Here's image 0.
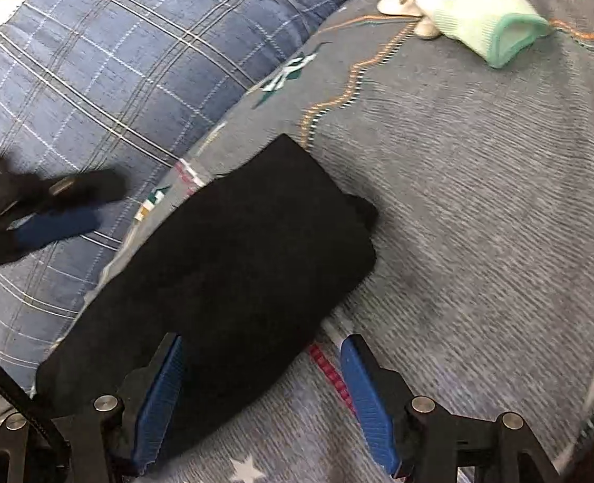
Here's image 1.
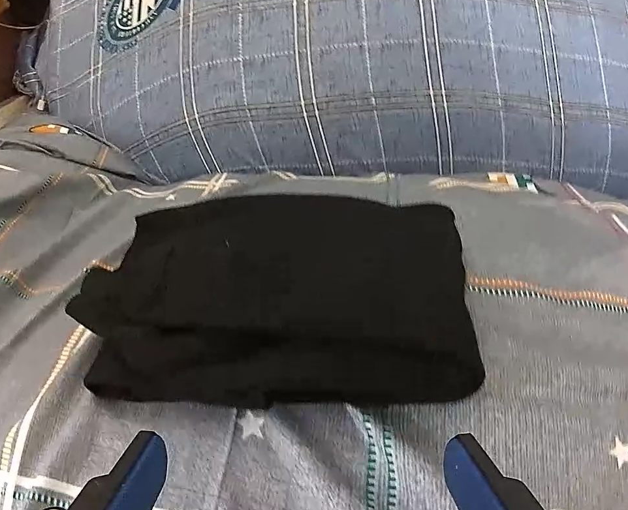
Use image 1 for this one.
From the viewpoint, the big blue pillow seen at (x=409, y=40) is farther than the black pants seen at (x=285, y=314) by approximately 25.8 cm.
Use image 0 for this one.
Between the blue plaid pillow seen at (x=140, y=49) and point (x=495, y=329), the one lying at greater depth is the blue plaid pillow seen at (x=140, y=49).
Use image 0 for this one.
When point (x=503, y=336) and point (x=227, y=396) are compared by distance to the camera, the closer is point (x=503, y=336).
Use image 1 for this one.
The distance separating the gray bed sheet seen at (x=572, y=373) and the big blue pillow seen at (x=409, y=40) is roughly 41.2 cm.
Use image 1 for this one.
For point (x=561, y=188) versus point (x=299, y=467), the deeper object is point (x=561, y=188).
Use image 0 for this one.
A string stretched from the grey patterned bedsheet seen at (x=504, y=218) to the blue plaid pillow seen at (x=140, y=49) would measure 45.0 cm.
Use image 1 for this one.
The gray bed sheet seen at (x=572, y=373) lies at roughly 19.2 cm from the camera.
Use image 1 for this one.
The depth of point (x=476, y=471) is 8.3 cm.
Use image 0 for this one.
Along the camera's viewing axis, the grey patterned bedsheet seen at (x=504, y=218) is 11.0 cm out.
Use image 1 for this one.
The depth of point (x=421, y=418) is 18.6 cm.
